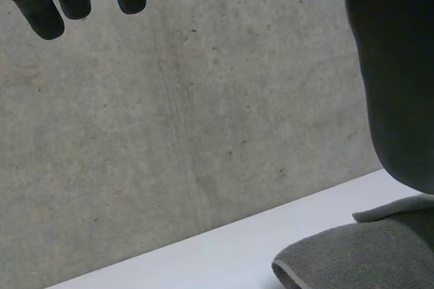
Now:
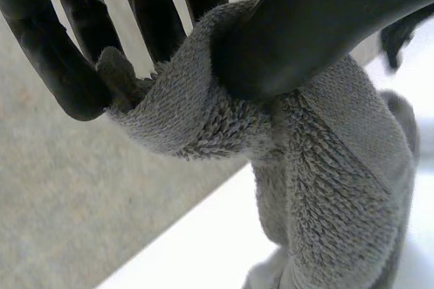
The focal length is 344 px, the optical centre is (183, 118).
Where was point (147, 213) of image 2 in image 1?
[107, 238]
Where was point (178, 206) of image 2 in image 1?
[141, 242]
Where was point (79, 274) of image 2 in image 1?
[13, 275]
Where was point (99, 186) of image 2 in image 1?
[71, 193]
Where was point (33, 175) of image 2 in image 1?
[8, 156]
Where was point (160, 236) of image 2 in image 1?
[111, 266]
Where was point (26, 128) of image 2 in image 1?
[21, 106]
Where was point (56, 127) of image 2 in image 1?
[52, 117]
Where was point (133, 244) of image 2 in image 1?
[81, 263]
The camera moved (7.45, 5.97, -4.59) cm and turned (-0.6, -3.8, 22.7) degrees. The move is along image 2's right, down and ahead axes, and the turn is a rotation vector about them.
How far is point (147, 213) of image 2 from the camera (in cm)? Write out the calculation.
Match in image 1: (107, 238)
Lens distortion: small
Corrected for the turn = (107, 238) rotated by (0.6, 3.8, -22.7) degrees = (181, 249)
Shift in y = 249 - 213 = 36 px
Pixels from centre = 249 - 118 = 131 px
Depth = (focal length × move down - pixels from centre × move ahead) / shift = (344 × 5.97 - 131 × (-4.59)) / 36 = (2053.68 - (-601.29)) / 36 = 2654.97 / 36 = 73.7 cm
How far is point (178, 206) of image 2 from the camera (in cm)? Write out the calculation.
Match in image 1: (141, 242)
Lens distortion: small
Corrected for the turn = (141, 242) rotated by (0.6, 3.8, -22.7) degrees = (214, 240)
Shift in x = 214 - 178 = 36 px
Pixels from centre = 214 - 183 = 31 px
Depth = (focal length × move right - pixels from centre × move ahead) / shift = (344 × 7.45 - 31 × (-4.59)) / 36 = (2562.8 - (-142.29)) / 36 = 2705.09 / 36 = 75.1 cm
